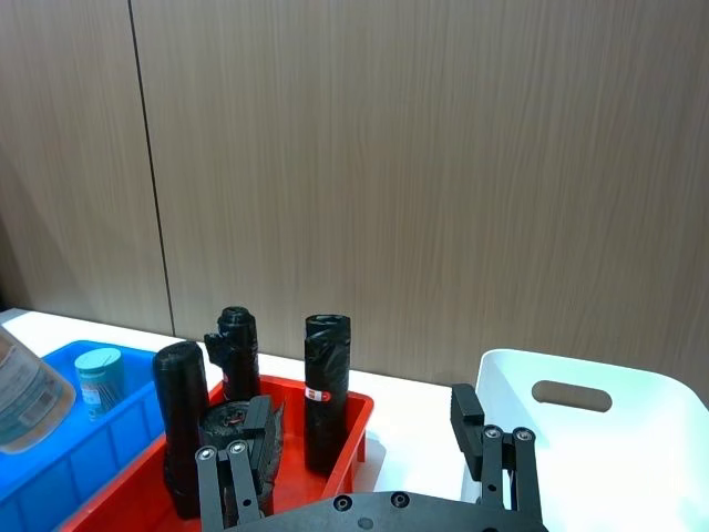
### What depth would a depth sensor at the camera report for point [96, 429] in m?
About 0.413 metres from the camera.

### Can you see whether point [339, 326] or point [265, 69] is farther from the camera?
Point [265, 69] is further away.

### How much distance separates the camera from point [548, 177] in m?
Around 0.494 metres.

